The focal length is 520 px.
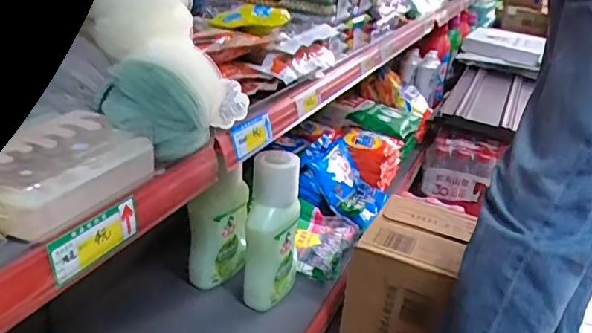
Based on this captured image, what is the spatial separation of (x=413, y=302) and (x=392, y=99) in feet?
2.90

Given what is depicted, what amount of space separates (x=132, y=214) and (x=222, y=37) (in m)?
0.26

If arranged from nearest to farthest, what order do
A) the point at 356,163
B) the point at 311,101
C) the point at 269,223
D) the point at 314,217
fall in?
the point at 311,101 < the point at 269,223 < the point at 314,217 < the point at 356,163

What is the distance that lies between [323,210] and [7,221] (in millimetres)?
807

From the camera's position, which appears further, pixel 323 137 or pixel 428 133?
pixel 428 133

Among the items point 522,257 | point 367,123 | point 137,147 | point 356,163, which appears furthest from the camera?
point 367,123

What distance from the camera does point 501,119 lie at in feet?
7.15

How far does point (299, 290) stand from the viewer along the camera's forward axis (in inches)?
37.68

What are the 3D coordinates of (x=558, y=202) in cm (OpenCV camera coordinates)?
(33.2, 4.6, 65.8)

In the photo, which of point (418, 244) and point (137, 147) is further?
point (418, 244)

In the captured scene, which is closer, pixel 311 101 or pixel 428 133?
pixel 311 101

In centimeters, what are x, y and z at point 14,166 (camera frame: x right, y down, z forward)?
(-20.6, 0.0, 38.1)

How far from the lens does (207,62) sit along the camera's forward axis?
19.88 inches

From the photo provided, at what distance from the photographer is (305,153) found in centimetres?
120.9

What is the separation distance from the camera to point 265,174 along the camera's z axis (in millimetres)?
821

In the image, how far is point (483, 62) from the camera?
201.7 centimetres

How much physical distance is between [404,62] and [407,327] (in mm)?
1162

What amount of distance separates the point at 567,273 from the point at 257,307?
48.3 cm

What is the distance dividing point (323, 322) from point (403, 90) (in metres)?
0.96

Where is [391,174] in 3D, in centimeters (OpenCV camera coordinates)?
(24.1, 2.0, 131.4)

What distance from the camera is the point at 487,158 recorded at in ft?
4.70

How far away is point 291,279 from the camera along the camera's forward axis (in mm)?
932

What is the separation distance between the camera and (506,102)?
2101 mm
